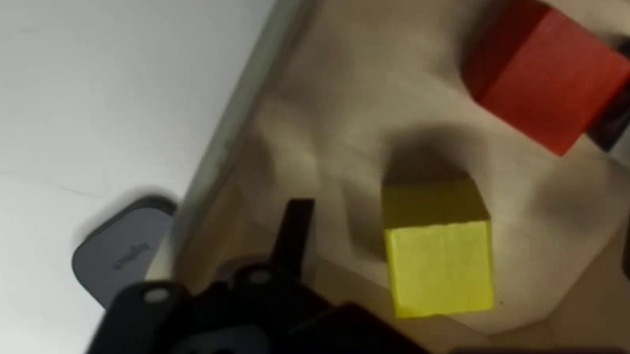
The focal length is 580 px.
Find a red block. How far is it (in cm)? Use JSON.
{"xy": [544, 75], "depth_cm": 14.4}
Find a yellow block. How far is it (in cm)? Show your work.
Position in the image: (436, 216)
Opposite edges: (433, 183), (445, 313)
Size in pixels = sqrt((445 - 433)^2 + (313 - 183)^2) = 131 px
Actual size: about 3.9 cm
Depth = focal length * actual size / size in pixels = 580 * 3.9 / 131 = 17.3 cm
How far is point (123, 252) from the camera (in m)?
0.198
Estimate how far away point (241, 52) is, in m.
0.178
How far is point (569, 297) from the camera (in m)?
0.200
